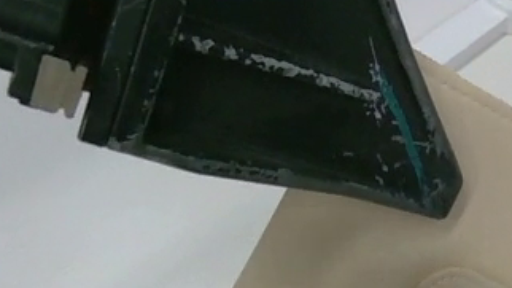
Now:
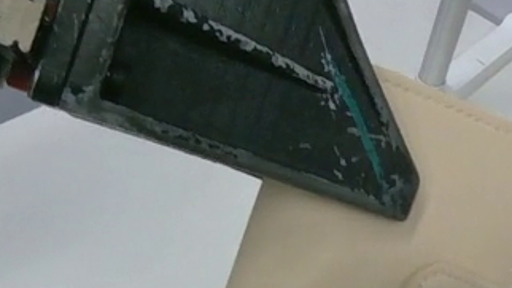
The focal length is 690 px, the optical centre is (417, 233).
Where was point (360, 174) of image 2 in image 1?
[401, 179]
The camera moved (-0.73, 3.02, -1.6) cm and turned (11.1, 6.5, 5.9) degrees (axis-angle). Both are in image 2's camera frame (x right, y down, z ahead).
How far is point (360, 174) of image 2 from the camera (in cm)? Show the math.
Match in image 1: (401, 179)
Lens distortion: small
With the camera's turn undone = (401, 179) rotated by (-11.1, -6.5, -5.9) degrees = (323, 319)
Shift in y = 319 - 174 = 145 px
Pixels from centre = 319 - 233 = 86 px
Depth = (focal length * move down - pixels from centre * move ahead) / shift = (690 * 3.02 - 86 * (-1.6)) / 145 = (2083.8 - (-137.6)) / 145 = 2221.4 / 145 = 15.3 cm
